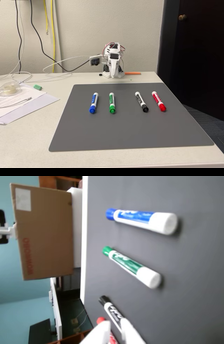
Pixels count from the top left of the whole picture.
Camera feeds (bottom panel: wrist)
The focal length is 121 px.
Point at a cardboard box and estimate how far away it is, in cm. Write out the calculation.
Location: (41, 231)
Edge pixels: (40, 187), (51, 277)
Size in pixels = √((51 − 40)² + (277 − 187)²) = 91 px
Actual size ≈ 41.7 cm
Distance from the camera = focal length × actual size / size in pixels = 121 × 41.7 / 91 = 55.4 cm
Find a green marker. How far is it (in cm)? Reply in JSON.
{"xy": [130, 266], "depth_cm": 15.4}
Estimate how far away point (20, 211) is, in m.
0.503
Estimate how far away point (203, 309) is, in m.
0.098
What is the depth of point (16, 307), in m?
2.524
